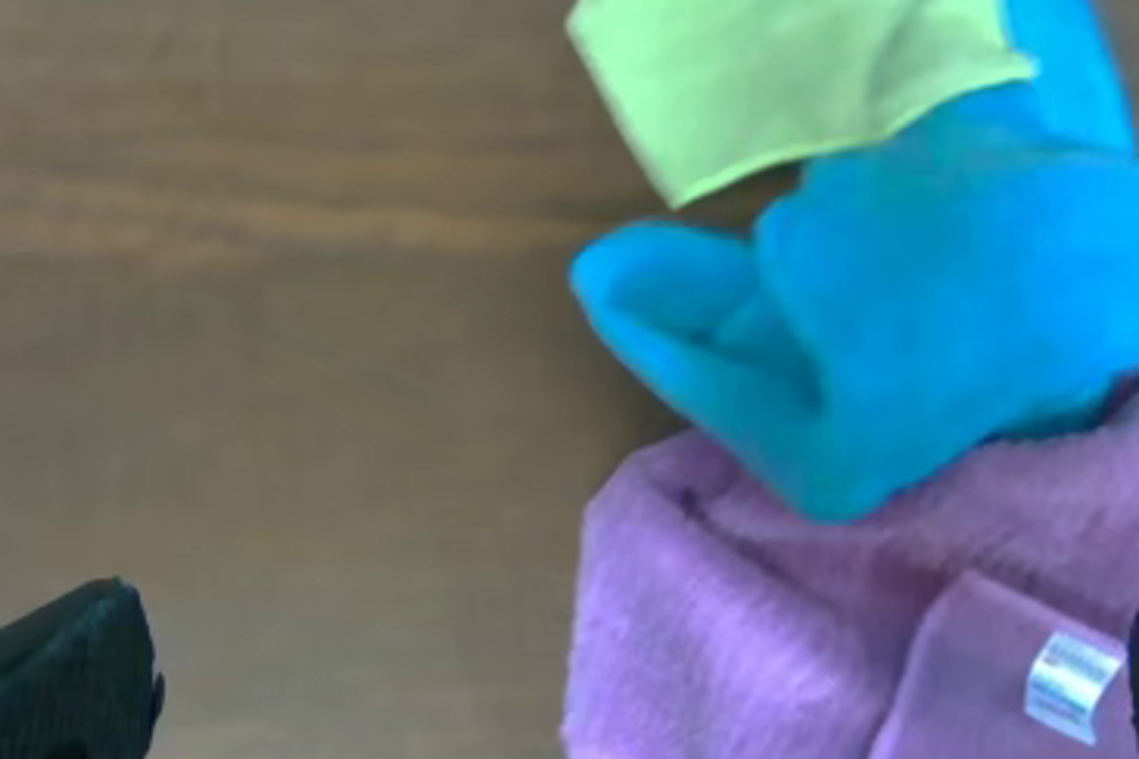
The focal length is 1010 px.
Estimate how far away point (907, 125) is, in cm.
38.3
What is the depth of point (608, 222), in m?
0.382
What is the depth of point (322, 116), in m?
0.390
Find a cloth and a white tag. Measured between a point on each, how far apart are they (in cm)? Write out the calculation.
Cloth: pixel (804, 651), depth ≈ 30.2 cm
White tag: pixel (1075, 673), depth ≈ 30.7 cm
Gap across the image ≈ 8.4 cm
Depth gap = 30.7 - 30.2 = 0.5 cm
Distance = √(gap across the image² + depth gap²) = √(8.4² + 0.5²) = 8.4 cm
